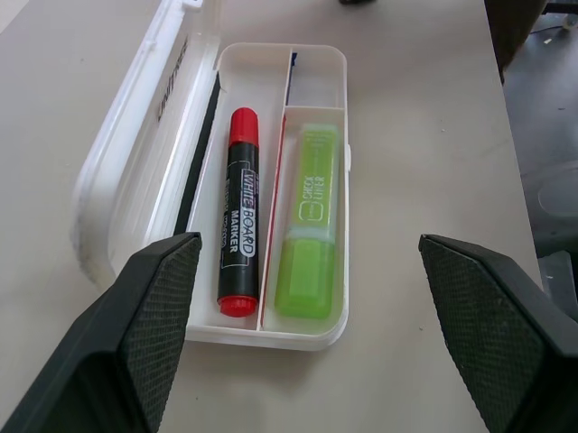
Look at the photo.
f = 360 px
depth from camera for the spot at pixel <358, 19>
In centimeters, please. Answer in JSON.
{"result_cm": 26.6}
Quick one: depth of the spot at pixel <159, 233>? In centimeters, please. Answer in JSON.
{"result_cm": 16.2}
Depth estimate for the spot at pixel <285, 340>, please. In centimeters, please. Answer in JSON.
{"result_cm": 14.1}
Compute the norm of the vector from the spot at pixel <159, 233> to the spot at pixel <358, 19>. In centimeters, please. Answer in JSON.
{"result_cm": 21.9}
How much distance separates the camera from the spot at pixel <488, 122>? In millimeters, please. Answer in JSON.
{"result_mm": 213}
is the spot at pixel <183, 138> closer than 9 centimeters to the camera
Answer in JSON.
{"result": false}
